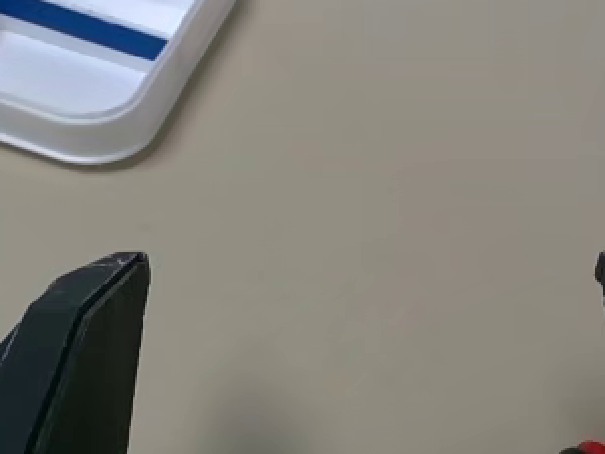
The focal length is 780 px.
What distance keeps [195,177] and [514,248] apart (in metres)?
0.079

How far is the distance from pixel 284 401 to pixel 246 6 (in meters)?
0.121

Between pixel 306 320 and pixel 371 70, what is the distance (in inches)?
3.09

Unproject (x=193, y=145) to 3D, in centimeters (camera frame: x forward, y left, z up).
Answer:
(19.7, 2.7, 2.0)

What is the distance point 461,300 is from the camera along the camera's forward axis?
0.175 metres

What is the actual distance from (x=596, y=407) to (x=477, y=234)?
0.155ft

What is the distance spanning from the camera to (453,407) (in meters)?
0.161

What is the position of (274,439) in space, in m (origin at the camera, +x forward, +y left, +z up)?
(0.156, 0.006, -0.043)

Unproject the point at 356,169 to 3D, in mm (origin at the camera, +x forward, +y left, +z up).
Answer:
(195, -13, 14)

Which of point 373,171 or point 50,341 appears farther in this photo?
point 373,171

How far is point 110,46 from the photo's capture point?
0.214 metres

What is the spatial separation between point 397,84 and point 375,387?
0.088 m

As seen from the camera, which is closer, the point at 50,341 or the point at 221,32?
the point at 50,341

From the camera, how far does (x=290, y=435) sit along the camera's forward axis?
156mm

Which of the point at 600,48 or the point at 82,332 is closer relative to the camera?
the point at 82,332

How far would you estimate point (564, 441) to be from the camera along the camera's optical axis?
15.8 centimetres

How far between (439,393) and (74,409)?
94mm

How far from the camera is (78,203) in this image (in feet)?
0.610

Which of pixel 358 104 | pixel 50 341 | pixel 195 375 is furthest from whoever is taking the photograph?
pixel 358 104

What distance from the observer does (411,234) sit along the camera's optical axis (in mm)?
185

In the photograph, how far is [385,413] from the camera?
0.160 meters

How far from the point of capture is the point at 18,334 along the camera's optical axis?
91 mm

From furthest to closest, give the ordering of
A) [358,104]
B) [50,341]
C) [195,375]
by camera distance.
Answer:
1. [358,104]
2. [195,375]
3. [50,341]
